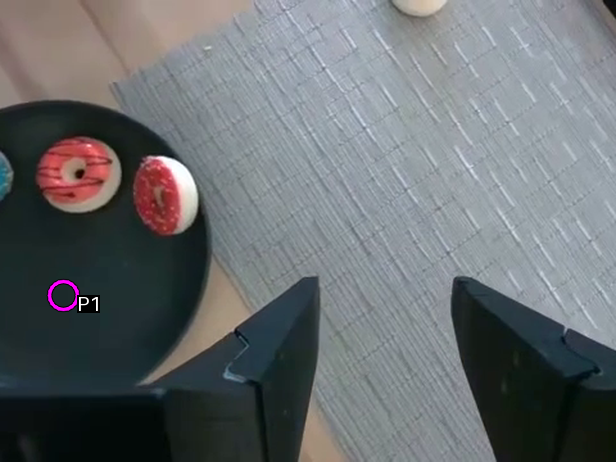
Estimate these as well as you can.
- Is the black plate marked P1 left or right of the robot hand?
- left
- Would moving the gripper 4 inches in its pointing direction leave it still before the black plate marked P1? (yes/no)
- yes
